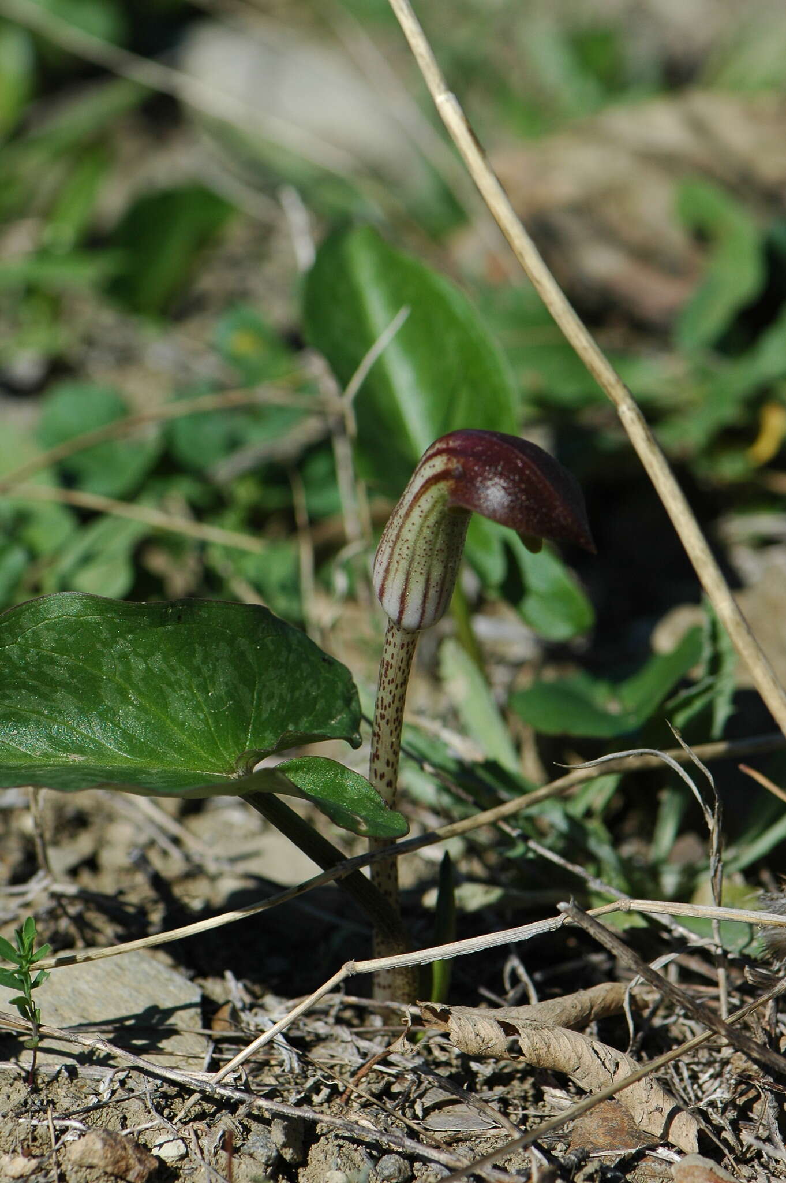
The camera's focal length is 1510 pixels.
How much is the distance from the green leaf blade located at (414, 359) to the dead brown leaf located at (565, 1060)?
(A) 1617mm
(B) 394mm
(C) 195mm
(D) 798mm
C
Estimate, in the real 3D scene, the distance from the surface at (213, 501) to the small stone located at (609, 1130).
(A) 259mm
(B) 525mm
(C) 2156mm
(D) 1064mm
A
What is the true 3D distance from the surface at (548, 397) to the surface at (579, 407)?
11mm
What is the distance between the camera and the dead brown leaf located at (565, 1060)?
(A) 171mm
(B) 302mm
B
